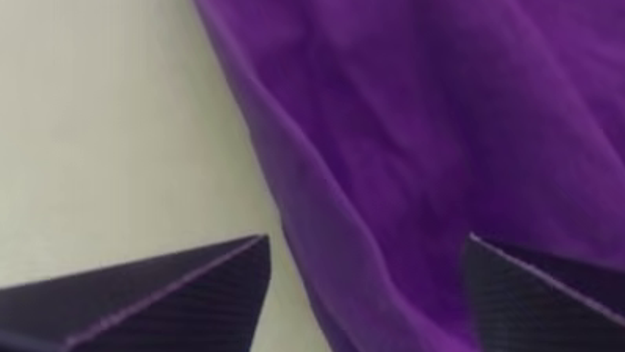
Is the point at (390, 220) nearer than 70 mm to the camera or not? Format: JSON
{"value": false}

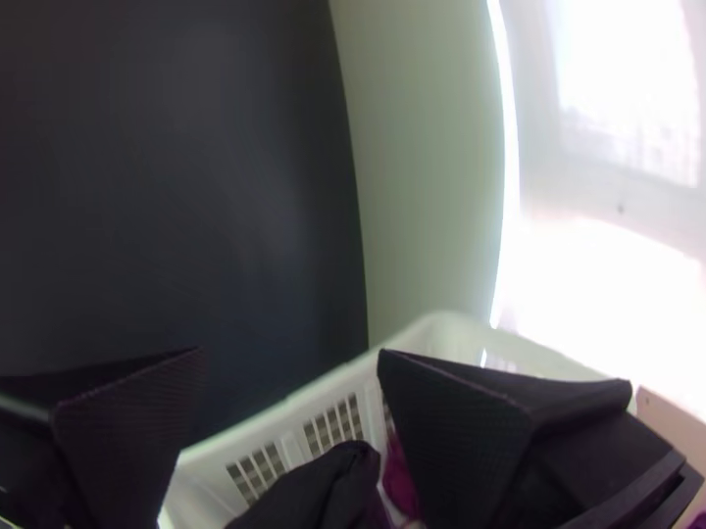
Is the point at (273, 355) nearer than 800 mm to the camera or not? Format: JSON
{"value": false}

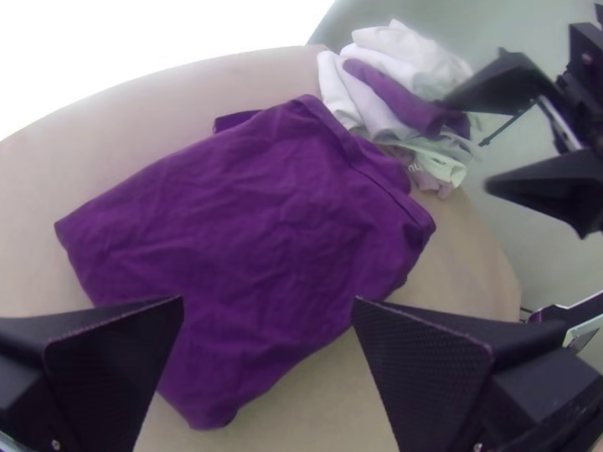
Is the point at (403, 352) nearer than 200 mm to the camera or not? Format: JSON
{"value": true}

